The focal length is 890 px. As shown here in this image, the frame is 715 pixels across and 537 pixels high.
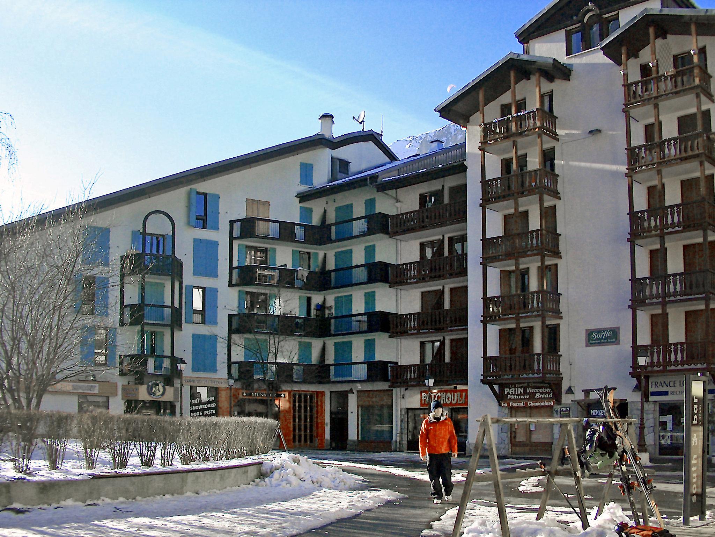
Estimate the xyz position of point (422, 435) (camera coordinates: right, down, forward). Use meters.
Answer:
(1.07, 2.76, 14.63)

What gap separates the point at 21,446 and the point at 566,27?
30097 mm

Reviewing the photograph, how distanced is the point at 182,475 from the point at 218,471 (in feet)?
3.40

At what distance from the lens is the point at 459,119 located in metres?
40.6

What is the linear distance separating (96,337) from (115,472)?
78.6 feet

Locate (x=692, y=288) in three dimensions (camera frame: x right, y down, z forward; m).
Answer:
(11.69, 0.71, 30.91)

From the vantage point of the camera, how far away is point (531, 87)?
3794 centimetres

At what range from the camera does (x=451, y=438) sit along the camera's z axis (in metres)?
14.7

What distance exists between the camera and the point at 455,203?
4084 centimetres

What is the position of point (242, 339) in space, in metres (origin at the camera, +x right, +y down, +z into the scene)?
(-5.97, 3.69, 45.88)

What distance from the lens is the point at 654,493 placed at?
57.8ft

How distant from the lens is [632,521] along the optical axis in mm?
11727

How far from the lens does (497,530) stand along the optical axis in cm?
1053

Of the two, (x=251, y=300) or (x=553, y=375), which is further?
(x=251, y=300)

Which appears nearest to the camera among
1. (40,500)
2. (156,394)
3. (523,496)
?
(40,500)

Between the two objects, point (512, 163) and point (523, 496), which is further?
point (512, 163)

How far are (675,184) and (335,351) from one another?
20.5 meters

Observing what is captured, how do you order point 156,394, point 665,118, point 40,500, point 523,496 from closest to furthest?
point 40,500, point 523,496, point 665,118, point 156,394

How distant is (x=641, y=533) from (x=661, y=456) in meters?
24.1

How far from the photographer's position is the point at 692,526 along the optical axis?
1157cm

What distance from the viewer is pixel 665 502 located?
15.7 meters

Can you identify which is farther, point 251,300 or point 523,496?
point 251,300

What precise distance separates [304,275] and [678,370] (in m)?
21.8
